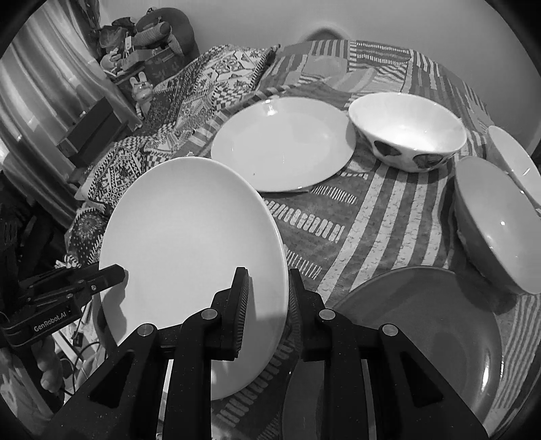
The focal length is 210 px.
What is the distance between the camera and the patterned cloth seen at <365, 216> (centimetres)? 17.1 centimetres
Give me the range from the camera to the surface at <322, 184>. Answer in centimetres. 20.2 centimetres
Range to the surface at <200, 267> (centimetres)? 14.3 centimetres
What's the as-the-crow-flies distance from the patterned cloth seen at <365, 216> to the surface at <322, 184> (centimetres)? 5.6 centimetres
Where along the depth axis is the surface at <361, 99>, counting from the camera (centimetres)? 20.8 centimetres
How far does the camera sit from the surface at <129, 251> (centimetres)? 16.6 centimetres
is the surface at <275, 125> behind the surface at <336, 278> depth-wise yes
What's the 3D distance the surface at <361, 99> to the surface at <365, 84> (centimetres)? 21.7 centimetres
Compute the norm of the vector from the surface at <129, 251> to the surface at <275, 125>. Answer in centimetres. 24.4 centimetres
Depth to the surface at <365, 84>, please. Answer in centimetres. 33.7 centimetres
